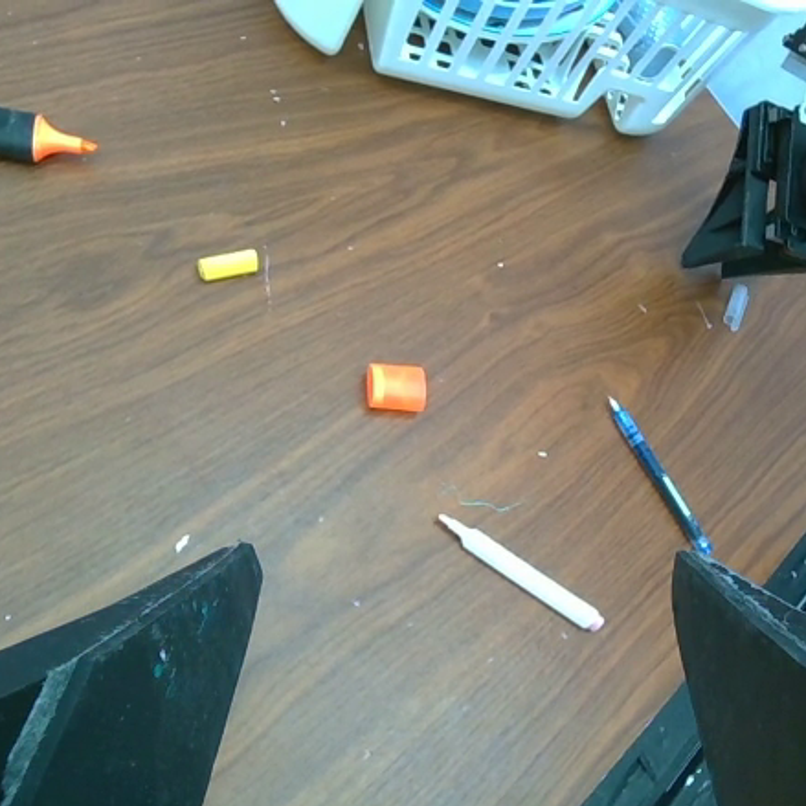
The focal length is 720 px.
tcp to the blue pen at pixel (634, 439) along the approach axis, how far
Approx. 24.2 cm.

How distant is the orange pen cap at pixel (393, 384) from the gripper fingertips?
26.7 cm away.

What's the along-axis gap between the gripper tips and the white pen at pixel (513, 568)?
13.7 cm more.

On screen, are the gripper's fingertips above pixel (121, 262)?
No.

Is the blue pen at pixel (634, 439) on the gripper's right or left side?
Right, no doubt.

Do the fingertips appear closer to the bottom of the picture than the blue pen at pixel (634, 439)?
Yes.

